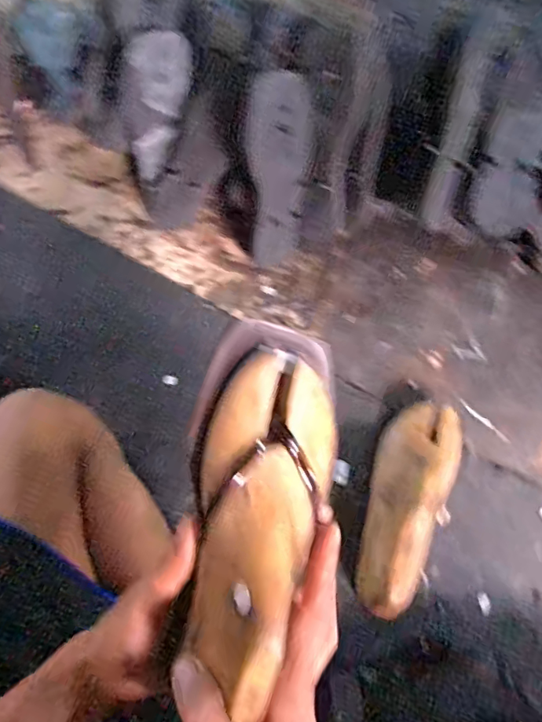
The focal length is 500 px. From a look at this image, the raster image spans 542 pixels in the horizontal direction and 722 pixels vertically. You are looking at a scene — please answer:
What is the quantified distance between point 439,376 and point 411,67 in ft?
1.191

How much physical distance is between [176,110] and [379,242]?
1.039ft

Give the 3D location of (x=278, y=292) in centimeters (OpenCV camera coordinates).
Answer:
(1.0, -9.1, 66.8)

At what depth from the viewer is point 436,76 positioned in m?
0.577

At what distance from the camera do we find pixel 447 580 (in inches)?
21.04

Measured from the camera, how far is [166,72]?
628 mm

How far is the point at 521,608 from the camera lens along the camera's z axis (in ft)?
1.725

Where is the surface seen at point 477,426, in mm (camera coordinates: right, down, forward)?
(243, 76, 598)

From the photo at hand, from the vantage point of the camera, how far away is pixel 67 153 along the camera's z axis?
77.4 centimetres

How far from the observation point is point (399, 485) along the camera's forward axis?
52.8cm

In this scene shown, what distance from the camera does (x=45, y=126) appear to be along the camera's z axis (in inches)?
29.97

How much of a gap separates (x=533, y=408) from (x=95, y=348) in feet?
1.777

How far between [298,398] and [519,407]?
1.425ft

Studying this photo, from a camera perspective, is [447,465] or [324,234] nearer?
[447,465]

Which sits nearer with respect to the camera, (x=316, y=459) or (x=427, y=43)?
(x=316, y=459)

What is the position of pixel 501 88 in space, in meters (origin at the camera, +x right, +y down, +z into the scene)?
(0.258, -0.305, 0.563)

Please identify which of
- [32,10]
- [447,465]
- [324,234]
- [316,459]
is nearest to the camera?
[316,459]

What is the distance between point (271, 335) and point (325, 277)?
378 mm

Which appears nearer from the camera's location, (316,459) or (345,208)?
(316,459)

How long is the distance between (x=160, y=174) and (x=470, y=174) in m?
0.400

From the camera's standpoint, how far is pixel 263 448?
29.4 cm

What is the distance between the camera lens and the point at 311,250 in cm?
66.6

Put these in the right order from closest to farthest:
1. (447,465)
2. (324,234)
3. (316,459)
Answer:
(316,459), (447,465), (324,234)
